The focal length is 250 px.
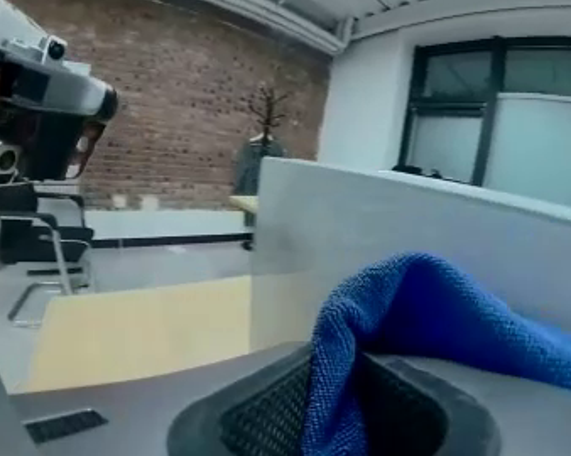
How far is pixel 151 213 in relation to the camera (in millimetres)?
2600

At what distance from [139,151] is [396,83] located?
272.3 centimetres

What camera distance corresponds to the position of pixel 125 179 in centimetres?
239.2

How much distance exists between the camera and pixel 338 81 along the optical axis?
119.24 inches

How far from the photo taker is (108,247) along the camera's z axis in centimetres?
242.6

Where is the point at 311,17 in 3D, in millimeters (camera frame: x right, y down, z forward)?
(227, -2746, 2755)

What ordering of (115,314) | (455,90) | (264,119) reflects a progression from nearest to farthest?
(115,314) → (455,90) → (264,119)

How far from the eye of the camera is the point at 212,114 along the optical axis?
261.9 cm

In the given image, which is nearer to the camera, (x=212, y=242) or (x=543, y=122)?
(x=543, y=122)

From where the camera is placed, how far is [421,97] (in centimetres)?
238.6

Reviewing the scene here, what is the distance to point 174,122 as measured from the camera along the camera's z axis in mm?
2466

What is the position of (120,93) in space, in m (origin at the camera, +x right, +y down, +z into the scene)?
(-1.606, -1.221, 2.127)

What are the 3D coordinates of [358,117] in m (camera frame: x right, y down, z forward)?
(0.837, -1.319, 2.779)

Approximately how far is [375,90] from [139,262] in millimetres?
3008

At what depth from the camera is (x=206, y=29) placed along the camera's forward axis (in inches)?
90.10

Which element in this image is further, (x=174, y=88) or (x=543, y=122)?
(x=174, y=88)

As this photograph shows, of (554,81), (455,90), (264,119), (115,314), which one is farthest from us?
(264,119)

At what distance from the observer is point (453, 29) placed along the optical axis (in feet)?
5.73

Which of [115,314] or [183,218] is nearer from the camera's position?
[115,314]

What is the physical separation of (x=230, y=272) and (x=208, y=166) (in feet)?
3.91

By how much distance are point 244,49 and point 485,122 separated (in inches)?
104.37

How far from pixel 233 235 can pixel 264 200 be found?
294.4 cm

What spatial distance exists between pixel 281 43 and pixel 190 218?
7.627 ft
